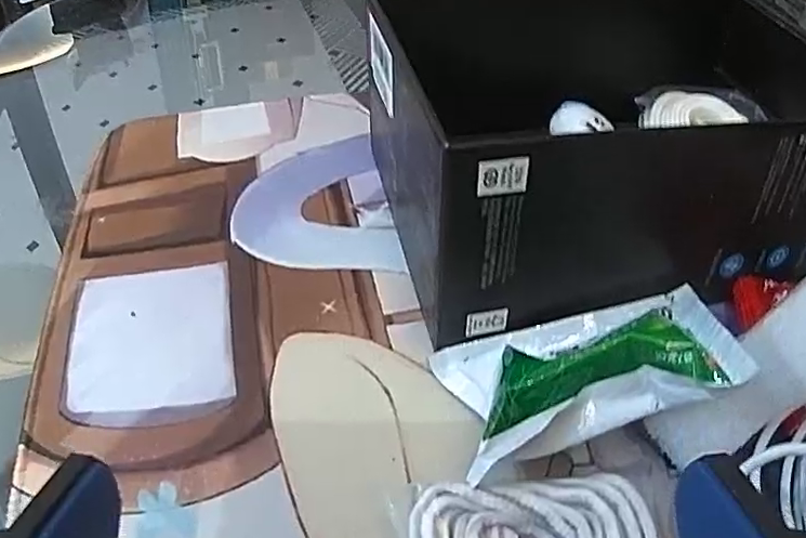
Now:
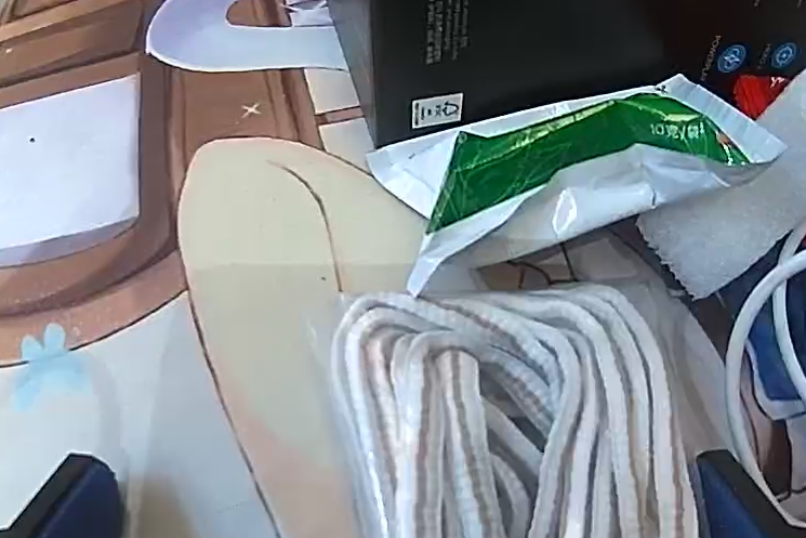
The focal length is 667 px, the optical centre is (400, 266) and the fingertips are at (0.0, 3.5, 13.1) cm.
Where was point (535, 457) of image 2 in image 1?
out of view
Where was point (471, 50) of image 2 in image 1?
[517, 277]
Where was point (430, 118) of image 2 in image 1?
[480, 328]
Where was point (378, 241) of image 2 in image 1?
[438, 432]
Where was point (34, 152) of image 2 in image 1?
[135, 324]
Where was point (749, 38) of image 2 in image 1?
[746, 248]
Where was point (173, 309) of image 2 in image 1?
[269, 478]
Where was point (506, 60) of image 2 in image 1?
[545, 281]
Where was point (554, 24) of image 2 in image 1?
[585, 253]
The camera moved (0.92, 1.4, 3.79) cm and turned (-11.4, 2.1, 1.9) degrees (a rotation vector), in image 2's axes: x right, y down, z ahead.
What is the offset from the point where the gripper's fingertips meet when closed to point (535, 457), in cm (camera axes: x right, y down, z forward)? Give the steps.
In image 1: out of view, so can't triangulate
Depth by eye ≈ 9.8 cm
Right of the camera ≈ 2.1 cm
Down from the camera ≈ 2.9 cm
Offset = (right, down, depth) − fingertips = (2.1, 2.9, 9.8) − (0.0, 3.5, 13.1) = (2.1, -0.6, -3.3) cm
Would closing now pinch that exact spot? maybe
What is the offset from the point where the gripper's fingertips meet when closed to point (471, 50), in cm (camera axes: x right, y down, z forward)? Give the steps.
In image 1: (517, 277)
Lens distortion: too large to triangulate
Depth by eye ≈ 14.3 cm
Right of the camera ≈ 1.6 cm
Down from the camera ≈ -4.8 cm
Offset = (right, down, depth) − fingertips = (1.6, -4.8, 14.3) − (0.0, 3.5, 13.1) = (1.6, -8.3, 1.2) cm
Would closing now pinch that exact spot? no
